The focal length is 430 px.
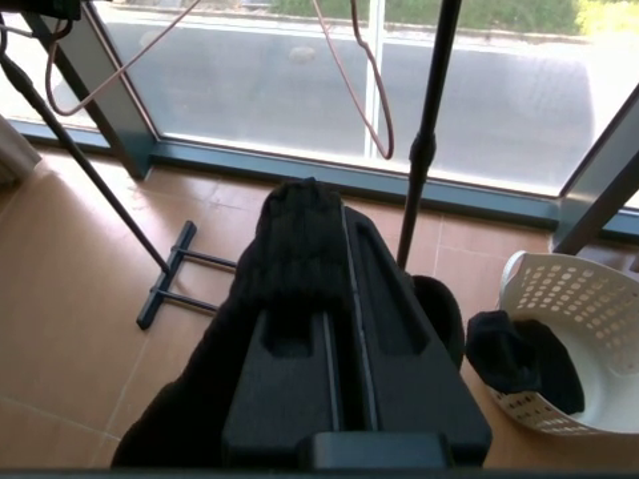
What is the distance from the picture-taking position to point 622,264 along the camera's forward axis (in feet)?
4.56

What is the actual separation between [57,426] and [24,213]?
33.28 inches

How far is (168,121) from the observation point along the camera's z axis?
1588mm

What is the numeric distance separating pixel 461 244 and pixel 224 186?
858mm

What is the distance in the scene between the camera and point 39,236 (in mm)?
1514

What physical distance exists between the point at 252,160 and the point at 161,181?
0.37 metres

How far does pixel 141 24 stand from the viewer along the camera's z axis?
122.7cm

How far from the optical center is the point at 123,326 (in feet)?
4.32

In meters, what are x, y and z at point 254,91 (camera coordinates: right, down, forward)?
(-0.208, -0.472, 1.352)

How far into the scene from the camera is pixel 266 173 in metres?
1.54

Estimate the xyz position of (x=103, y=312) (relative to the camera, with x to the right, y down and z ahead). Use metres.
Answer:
(-0.704, 0.235, 1.347)

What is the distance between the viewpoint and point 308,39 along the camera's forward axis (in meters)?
1.14

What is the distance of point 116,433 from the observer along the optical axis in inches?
45.67

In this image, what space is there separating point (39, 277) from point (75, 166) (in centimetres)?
50.0

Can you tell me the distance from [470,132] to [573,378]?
0.73 m

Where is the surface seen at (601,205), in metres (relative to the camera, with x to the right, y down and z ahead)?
(0.723, -0.088, 1.140)

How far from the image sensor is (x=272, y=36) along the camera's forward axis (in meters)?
1.16

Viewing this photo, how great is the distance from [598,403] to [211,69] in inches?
56.67
